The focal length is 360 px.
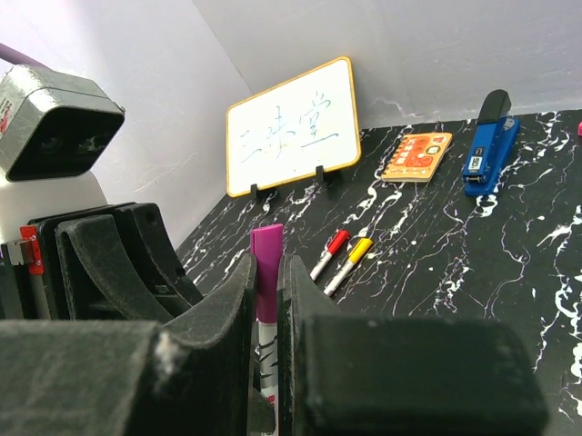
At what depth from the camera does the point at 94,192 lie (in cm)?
18.3

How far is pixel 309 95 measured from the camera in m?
0.674

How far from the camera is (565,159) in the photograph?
416mm

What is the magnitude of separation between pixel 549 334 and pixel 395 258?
17.7cm

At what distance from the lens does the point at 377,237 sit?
485 millimetres

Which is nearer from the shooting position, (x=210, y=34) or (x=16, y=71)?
(x=16, y=71)

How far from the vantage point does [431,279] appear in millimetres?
396

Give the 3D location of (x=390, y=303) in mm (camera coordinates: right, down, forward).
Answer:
(111, 93, 402)

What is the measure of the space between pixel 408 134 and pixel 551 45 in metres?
0.213

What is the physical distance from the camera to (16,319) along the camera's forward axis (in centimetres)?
14.4

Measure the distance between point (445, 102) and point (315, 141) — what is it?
227 millimetres

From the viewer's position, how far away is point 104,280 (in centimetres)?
14.4

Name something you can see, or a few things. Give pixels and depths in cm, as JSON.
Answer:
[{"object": "yellow-capped pen", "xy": [354, 257], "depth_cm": 46.8}, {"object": "red-capped pen", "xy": [329, 252], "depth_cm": 49.9}]

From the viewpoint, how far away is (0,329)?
1.30 inches

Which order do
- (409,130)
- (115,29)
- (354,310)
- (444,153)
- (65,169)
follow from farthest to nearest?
(115,29) > (409,130) > (444,153) > (354,310) > (65,169)

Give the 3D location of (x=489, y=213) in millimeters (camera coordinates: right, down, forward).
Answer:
(233, -10, 419)

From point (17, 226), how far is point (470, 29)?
56.8 centimetres

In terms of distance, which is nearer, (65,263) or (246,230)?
(65,263)
